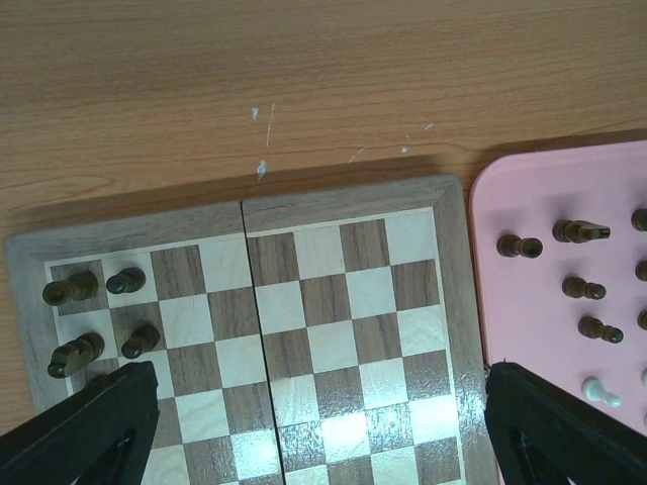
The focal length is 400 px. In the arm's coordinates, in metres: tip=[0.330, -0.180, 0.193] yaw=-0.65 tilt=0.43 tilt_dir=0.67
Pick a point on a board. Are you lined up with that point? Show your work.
Board: pixel (317, 358)
Spot straight below the gripper: (295, 293)
Error right in the picture ≈ 0.015 m
Error up in the picture ≈ -0.041 m
Picture right, in the arm's axes = (cos(yaw), sin(yaw)) = (cos(-0.65), sin(-0.65)) = (0.796, -0.605)
Picture up, in the arm's axes = (-sin(yaw), cos(yaw)) = (0.605, 0.796)
Move = error right * picture right + error up * picture up = 0.015 * (0.796, -0.605) + (-0.041) * (0.605, 0.796) = (-0.013, -0.042) m
Target = tip + move = (0.330, -0.180) + (-0.013, -0.042) = (0.317, -0.222) m
Length of the move = sqrt((-0.013)^2 + (-0.042)^2) = 0.044 m
Lined up (within 0.02 m)? 0.044 >= 0.02, so no
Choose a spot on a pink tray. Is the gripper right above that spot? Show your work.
Pink tray: pixel (596, 184)
Spot straight below the gripper: (295, 293)
Error right in the picture ≈ 0.226 m
Error up in the picture ≈ 0.075 m
Picture right, in the arm's axes = (cos(yaw), sin(yaw)) = (cos(-0.65), sin(-0.65)) = (0.796, -0.605)
Picture up, in the arm's axes = (-sin(yaw), cos(yaw)) = (0.605, 0.796)
Move = error right * picture right + error up * picture up = 0.226 * (0.796, -0.605) + 0.075 * (0.605, 0.796) = (0.225, -0.077) m
Target = tip + move = (0.330, -0.180) + (0.225, -0.077) = (0.555, -0.257) m
Length of the move = sqrt(0.225^2 + (-0.077)^2) = 0.238 m
Lined up (within 0.02 m)? 0.238 >= 0.02, so no
